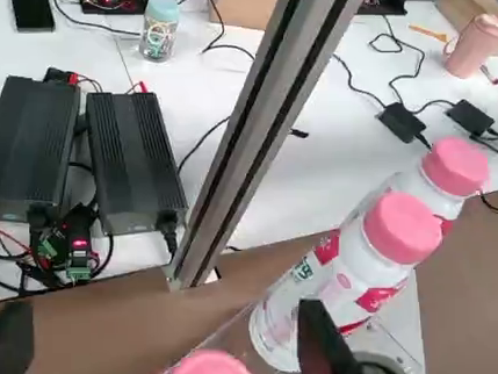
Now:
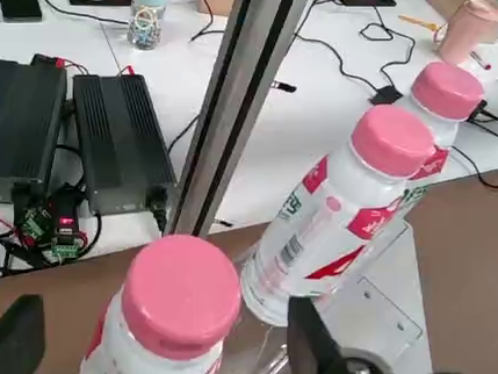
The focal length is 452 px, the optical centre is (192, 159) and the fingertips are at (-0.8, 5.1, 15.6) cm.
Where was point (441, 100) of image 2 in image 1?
[449, 180]
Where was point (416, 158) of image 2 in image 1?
[423, 250]
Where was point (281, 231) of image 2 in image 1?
[292, 292]
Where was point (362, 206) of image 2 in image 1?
[371, 285]
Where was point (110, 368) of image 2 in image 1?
out of view
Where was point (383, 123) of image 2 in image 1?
[394, 213]
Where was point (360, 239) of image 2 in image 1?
[367, 312]
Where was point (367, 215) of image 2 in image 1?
[375, 293]
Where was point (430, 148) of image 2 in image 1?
[437, 238]
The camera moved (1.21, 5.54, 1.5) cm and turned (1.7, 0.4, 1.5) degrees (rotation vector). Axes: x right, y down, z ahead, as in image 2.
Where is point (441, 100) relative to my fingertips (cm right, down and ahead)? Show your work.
Match in image 1: (449, 180)
Lens distortion: small
With the camera's turn undone = (449, 180) rotated by (-1.7, -0.4, -1.5) degrees = (446, 187)
Parallax in y = 187 − 100 = 87 px
Pixels from centre = 187 − 159 = 28 px
Depth = (focal length × move down − pixels from centre × move ahead) ÷ parallax = (452 × 5.54 − 28 × 1.5) ÷ 87 = (2504.08 − 42) ÷ 87 = 2462.08 ÷ 87 = 28.3 cm
Right of the camera ≈ 15.8 cm
Down from the camera ≈ -3.7 cm
From the fingertips = (right, down, depth) − fingertips = (15.8, -3.7, 28.3) − (-0.8, 5.1, 15.6) = (16.6, -8.8, 12.7) cm
Between the fingers? no
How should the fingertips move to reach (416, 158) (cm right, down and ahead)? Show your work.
Match in image 1: (423, 250)
Lens distortion: small
With the camera's turn undone = (423, 250) rotated by (-1.7, -0.4, -1.5) degrees = (423, 258)
Parallax in y = 258 − 158 = 100 px
Pixels from centre = 258 − 159 = 99 px
Depth = (focal length × move down − pixels from centre × move ahead) ÷ parallax = (452 × 5.54 − 99 × 1.5) ÷ 100 = (2504.08 − 148.5) ÷ 100 = 2355.58 ÷ 100 = 23.6 cm
Right of the camera = (x − centre x) × depth ÷ focal length = (416 − 192) × 23.6 ÷ 452 = 11.7 cm
Down from the camera = (y − centre y) × depth ÷ focal length = (158 − 159) × 23.6 ÷ 452 = -0.1 cm
From the fingertips = (right, down, depth) − fingertips = (11.7, -0.1, 23.6) − (-0.8, 5.1, 15.6) = (12.5, -5.2, 8.0) cm
Between the fingers? no
